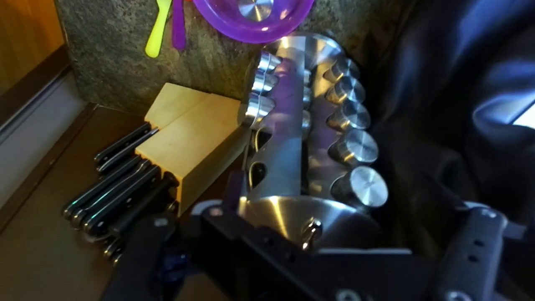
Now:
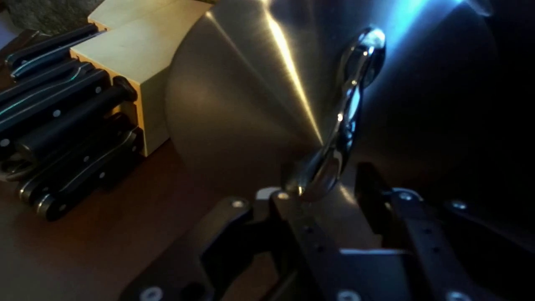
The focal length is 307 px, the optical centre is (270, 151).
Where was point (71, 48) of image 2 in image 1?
[136, 148]
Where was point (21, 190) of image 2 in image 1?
[106, 251]
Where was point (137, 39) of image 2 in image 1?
[179, 137]
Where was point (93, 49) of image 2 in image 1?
[151, 149]
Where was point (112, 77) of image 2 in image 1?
[163, 171]
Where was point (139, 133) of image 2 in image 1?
[176, 205]
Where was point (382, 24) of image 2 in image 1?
[319, 216]
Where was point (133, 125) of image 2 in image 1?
[173, 198]
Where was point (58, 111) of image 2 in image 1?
[130, 198]
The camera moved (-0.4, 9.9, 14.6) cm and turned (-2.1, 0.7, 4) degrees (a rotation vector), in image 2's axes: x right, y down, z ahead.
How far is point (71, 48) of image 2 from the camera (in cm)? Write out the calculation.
In image 1: (136, 148)
Lens distortion: small
Corrected for the turn = (136, 148) rotated by (2.1, -0.7, -4) degrees = (131, 146)
Shift in y = 146 - 48 = 98 px
Pixels from centre = 146 - 151 = -5 px
Depth = (focal length × move down - pixels from centre × move ahead) / shift = (307 × 9.9 - (-5) × 14.6) / 98 = (3039.3 - (-73)) / 98 = 3112.3 / 98 = 31.8 cm
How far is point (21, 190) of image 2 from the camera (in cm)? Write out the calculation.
In image 1: (106, 251)
Lens distortion: small
Corrected for the turn = (106, 251) rotated by (2.1, -0.7, -4) degrees = (110, 251)
Shift in x = 110 - 21 = 89 px
Pixels from centre = 110 - 270 = -160 px
Depth = (focal length × move right - pixels from centre × move ahead) / shift = (307 × (-0.4) - (-160) × 14.6) / 89 = (-122.8 - (-2336)) / 89 = 2213.2 / 89 = 24.9 cm
